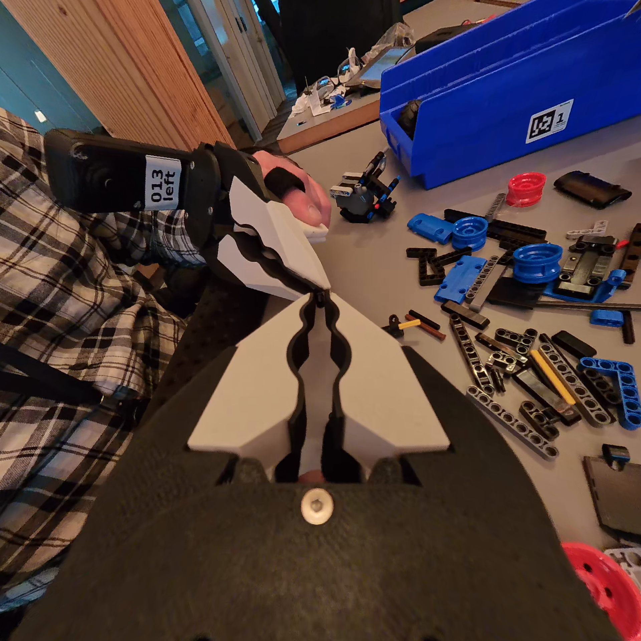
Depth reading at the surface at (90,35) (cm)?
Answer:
45.3 centimetres.
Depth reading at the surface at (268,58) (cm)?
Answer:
449.2 centimetres.
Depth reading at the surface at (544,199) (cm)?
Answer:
27.7 centimetres.
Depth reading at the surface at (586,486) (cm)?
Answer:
14.1 centimetres.
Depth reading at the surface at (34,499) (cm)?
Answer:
21.9 centimetres.
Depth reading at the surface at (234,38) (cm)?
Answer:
367.5 centimetres.
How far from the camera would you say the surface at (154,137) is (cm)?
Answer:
57.0 centimetres.
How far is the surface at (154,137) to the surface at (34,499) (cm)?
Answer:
64.9 centimetres.
